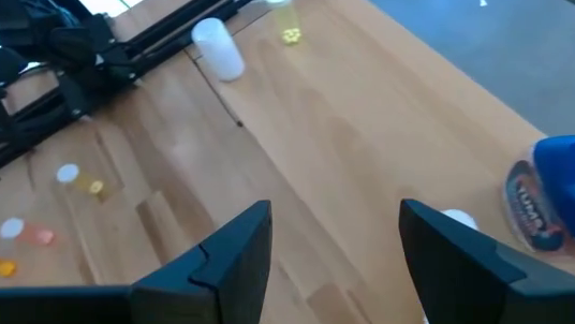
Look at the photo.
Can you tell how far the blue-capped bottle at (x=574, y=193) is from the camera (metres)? 0.179 m, roughly.
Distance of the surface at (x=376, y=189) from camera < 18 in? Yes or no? yes
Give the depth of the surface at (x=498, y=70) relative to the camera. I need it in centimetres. 141.3 cm.
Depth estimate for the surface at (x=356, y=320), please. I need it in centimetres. The camera is 39.5 cm from the surface at (x=356, y=320).
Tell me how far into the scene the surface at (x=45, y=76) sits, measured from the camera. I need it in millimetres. Maybe 684 mm.
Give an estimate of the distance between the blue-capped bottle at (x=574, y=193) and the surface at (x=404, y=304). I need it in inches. Straight line: 5.3 in.
